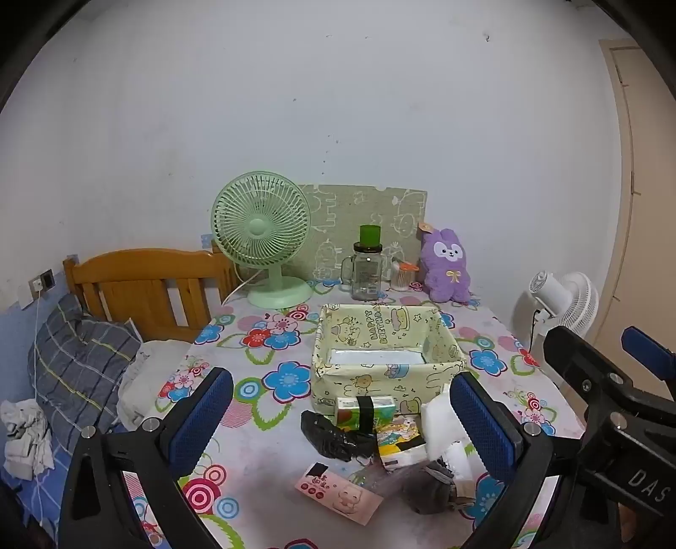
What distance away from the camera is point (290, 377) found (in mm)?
410

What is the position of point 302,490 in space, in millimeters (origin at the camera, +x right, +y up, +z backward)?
(-42, -217, -228)

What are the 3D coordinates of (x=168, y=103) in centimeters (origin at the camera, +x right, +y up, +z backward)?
(-54.7, 61.0, -51.5)

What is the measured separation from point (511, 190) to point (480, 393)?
34.59 inches

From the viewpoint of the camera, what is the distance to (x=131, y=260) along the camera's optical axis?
0.704 meters

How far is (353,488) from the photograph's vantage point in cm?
22.4

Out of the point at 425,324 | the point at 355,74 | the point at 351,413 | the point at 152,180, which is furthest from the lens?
the point at 152,180

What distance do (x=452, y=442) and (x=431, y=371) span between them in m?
0.099

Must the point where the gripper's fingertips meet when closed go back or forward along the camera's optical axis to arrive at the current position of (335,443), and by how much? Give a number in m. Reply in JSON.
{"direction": "forward", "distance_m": 0.133}

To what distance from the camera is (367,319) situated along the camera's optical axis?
1.424 ft

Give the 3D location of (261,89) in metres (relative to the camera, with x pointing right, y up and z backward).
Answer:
(-0.224, 0.584, -0.542)

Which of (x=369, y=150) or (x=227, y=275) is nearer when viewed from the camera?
(x=369, y=150)

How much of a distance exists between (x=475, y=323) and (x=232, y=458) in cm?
57.2

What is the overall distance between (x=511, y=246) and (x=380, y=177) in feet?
1.714

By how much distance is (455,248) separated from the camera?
0.681 metres

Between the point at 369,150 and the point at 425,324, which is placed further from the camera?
the point at 369,150

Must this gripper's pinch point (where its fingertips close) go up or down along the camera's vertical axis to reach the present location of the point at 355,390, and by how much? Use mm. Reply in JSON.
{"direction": "down", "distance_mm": 84}

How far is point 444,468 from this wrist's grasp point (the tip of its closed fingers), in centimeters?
20.5

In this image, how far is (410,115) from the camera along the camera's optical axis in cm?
59.3

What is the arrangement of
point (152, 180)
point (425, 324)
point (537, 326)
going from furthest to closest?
point (537, 326)
point (152, 180)
point (425, 324)

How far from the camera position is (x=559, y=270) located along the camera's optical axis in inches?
31.54

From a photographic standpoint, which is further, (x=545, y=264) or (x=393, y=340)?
(x=545, y=264)

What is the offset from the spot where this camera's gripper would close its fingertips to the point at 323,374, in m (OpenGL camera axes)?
(-0.020, -0.057, -0.160)

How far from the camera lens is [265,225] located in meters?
0.496

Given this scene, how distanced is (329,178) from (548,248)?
85.9cm

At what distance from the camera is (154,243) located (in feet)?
2.341

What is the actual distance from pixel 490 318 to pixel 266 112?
2.711ft
